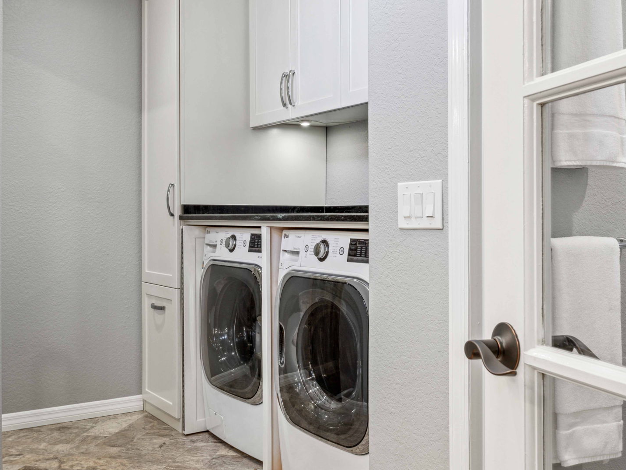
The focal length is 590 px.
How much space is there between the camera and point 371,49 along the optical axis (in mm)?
1392

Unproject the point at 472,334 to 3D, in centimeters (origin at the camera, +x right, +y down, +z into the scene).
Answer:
(29, 18, 108)

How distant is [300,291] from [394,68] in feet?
3.35

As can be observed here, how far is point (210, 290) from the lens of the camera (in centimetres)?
274

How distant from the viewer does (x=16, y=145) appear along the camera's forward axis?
308 cm

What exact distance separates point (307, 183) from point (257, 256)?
1023mm

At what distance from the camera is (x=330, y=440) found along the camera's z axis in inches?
79.0

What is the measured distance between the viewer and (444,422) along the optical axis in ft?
3.96

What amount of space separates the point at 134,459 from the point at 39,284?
3.65 feet

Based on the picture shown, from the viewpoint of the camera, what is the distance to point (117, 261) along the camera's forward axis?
10.9ft

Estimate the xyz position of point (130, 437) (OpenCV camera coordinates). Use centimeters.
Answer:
(-88, 98, 291)

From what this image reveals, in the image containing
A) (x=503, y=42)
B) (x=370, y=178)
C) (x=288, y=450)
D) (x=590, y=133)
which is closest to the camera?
(x=590, y=133)

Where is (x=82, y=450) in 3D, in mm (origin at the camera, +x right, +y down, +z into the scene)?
(-1046, 977, 2745)

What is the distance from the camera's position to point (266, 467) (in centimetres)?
232

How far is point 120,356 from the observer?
11.0 ft

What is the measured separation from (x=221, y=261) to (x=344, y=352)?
910 millimetres

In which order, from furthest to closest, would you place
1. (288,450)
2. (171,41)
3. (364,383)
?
(171,41) → (288,450) → (364,383)

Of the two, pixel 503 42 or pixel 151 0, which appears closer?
pixel 503 42

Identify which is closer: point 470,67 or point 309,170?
point 470,67

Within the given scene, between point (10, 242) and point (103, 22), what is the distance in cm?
127

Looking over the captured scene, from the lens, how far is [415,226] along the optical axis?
1.26m

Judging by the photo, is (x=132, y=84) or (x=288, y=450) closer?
(x=288, y=450)

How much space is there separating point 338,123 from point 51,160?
5.02 feet
